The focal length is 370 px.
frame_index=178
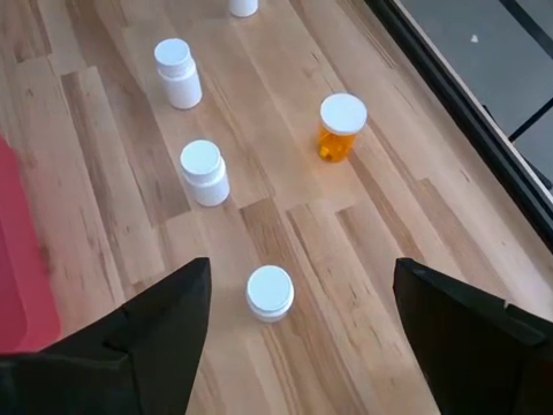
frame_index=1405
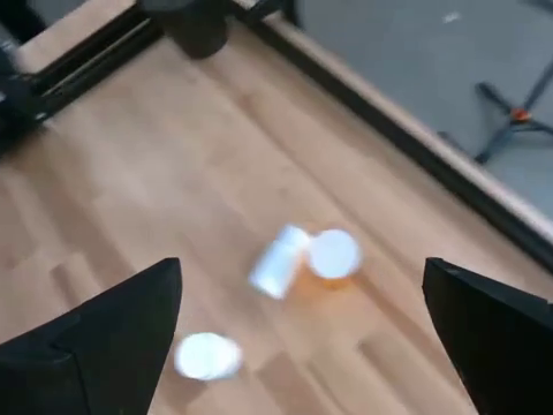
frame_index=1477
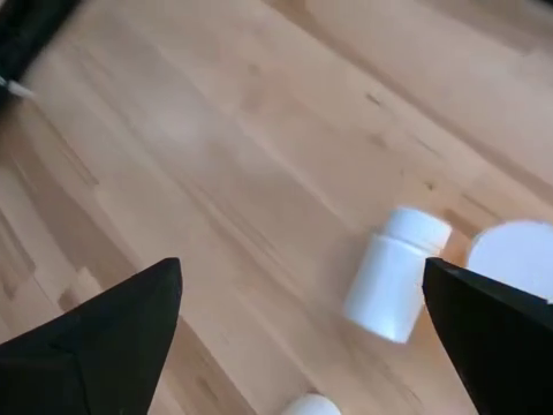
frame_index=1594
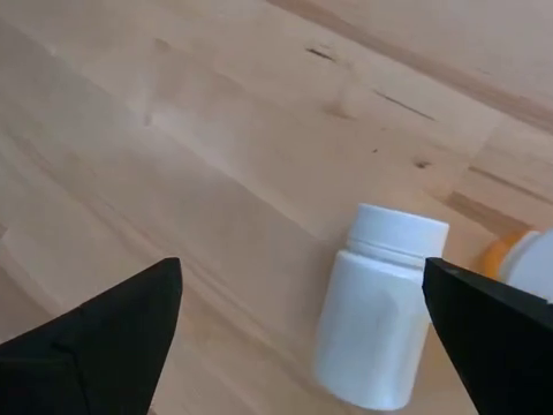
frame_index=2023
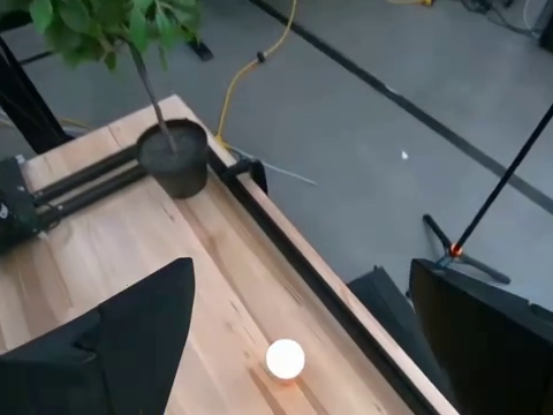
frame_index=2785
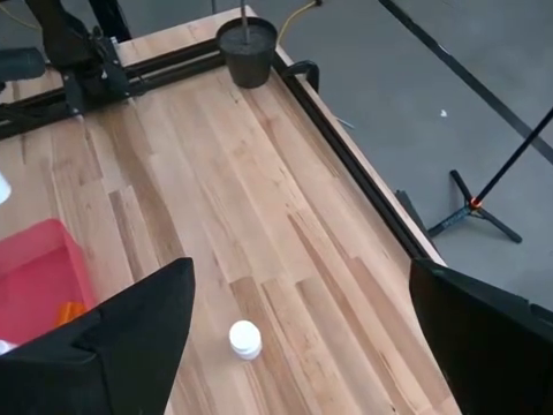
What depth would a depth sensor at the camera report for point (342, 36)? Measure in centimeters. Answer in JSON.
{"value_cm": 222.0}
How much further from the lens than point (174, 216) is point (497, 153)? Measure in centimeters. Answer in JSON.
{"value_cm": 112.6}
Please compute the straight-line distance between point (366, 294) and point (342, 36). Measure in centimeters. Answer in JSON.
{"value_cm": 203.0}
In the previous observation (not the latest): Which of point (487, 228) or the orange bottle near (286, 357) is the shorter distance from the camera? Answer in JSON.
{"value": "orange bottle near (286, 357)"}
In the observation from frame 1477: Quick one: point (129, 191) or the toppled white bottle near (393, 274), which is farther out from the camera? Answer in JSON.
{"value": "point (129, 191)"}
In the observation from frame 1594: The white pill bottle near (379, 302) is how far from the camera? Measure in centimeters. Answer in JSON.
{"value_cm": 13.0}
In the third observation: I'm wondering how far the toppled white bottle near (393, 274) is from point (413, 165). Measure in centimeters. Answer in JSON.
{"value_cm": 8.1}
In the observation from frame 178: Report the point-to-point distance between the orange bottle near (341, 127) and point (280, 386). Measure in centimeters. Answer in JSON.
{"value_cm": 24.2}
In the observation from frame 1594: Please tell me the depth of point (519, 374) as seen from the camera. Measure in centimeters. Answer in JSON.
{"value_cm": 7.3}
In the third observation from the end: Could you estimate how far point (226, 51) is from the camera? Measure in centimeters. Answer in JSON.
{"value_cm": 20.3}
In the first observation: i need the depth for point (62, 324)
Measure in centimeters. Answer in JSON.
{"value_cm": 34.1}
